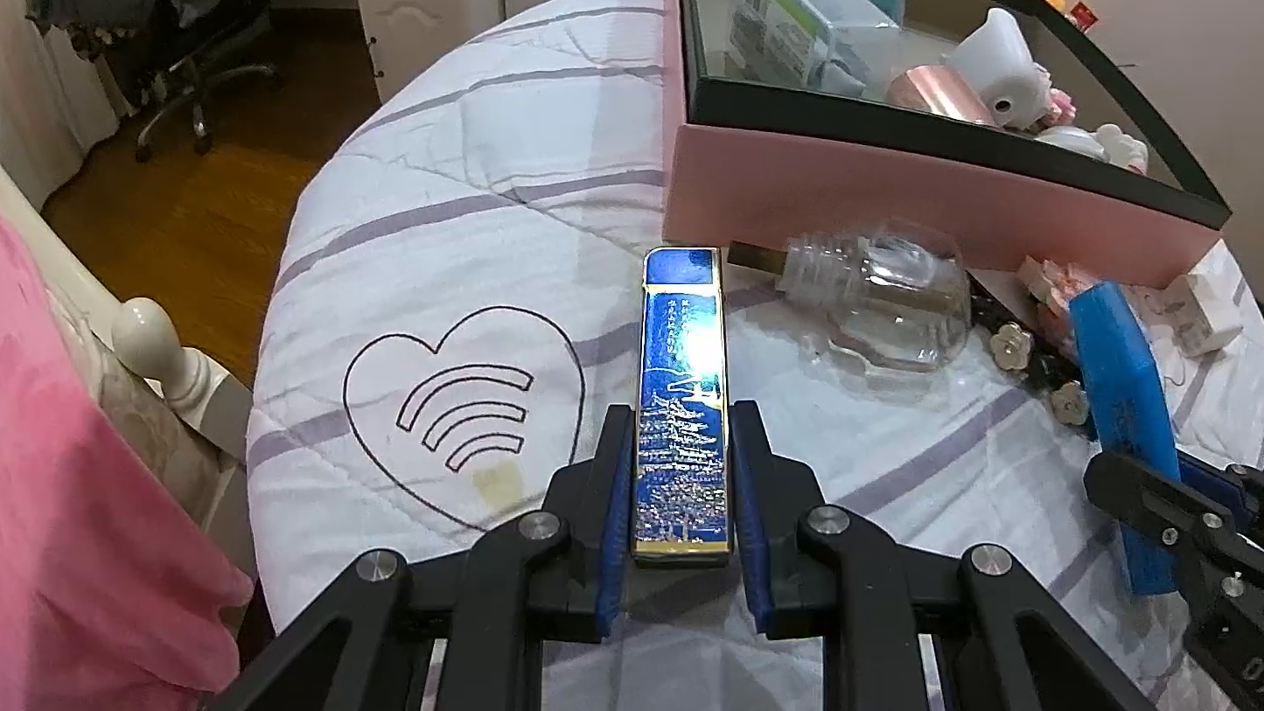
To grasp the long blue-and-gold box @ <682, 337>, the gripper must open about 1.9 cm.
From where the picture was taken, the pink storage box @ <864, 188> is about 15.1 cm away.
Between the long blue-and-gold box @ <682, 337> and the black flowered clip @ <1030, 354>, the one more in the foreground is the long blue-and-gold box.
